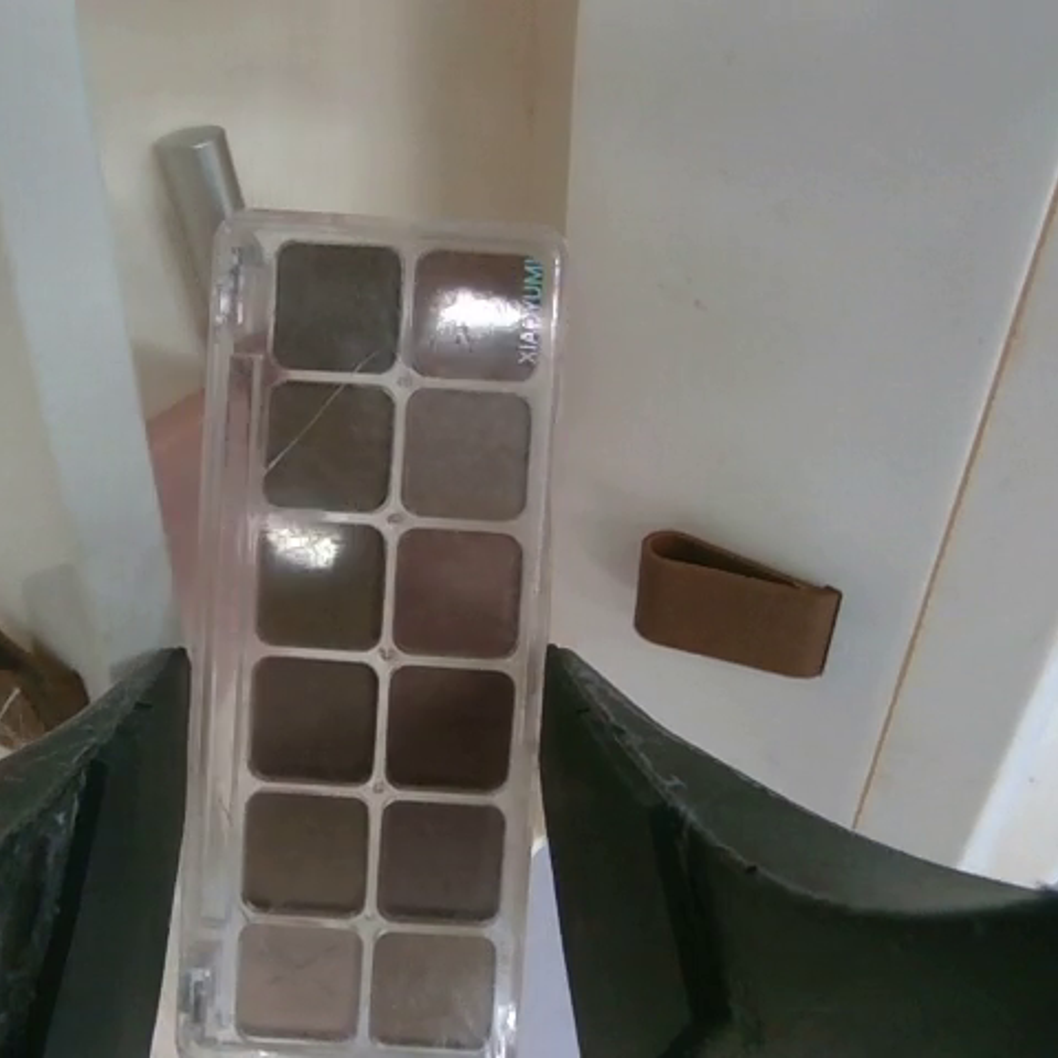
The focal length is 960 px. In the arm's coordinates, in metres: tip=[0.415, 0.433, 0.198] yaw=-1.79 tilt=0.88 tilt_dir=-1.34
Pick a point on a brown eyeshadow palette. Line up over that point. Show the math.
Brown eyeshadow palette: at (369, 622)
Where the gripper would land: (367, 666)
Gap right in the picture ≈ -0.004 m
Gap up in the picture ≈ 0.012 m
Picture right, in the arm's axes = (cos(yaw), sin(yaw)) = (cos(-1.79), sin(-1.79)) = (-0.217, -0.976)
Picture up, in the arm's axes = (-sin(yaw), cos(yaw)) = (0.976, -0.217)
Move = gap right * picture right + gap up * picture up = -0.004 * (-0.217, -0.976) + 0.012 * (0.976, -0.217) = (0.013, 0.001) m
New position = tip + move = (0.415, 0.433) + (0.013, 0.001) = (0.428, 0.434) m
Distance to move = sqrt(0.013^2 + 0.001^2) = 0.013 m
Lined up already (within 0.02 m)? 0.013 < 0.02, so yes
